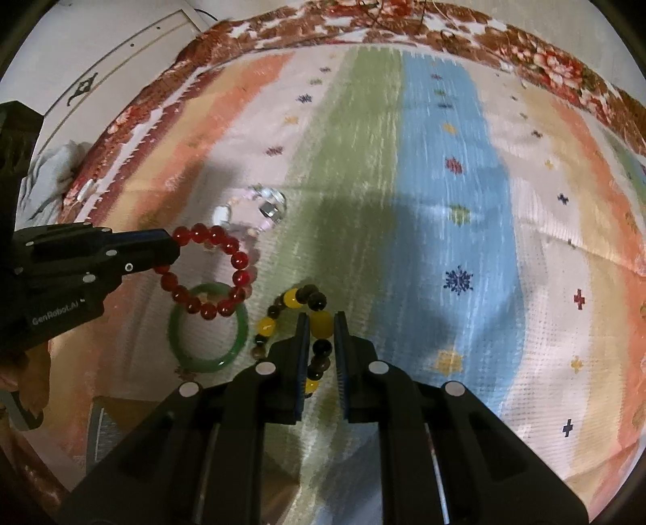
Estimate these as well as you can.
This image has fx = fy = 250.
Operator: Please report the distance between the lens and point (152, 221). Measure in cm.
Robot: The depth is 24 centimeters.
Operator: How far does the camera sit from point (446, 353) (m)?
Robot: I'd estimate 0.15 meters.
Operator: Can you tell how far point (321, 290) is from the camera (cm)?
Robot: Roughly 18 centimeters.
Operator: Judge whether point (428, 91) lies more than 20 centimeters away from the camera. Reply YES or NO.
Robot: YES.
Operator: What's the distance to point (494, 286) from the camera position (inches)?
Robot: 6 inches.
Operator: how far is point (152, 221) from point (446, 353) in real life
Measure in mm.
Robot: Around 323 millimeters.
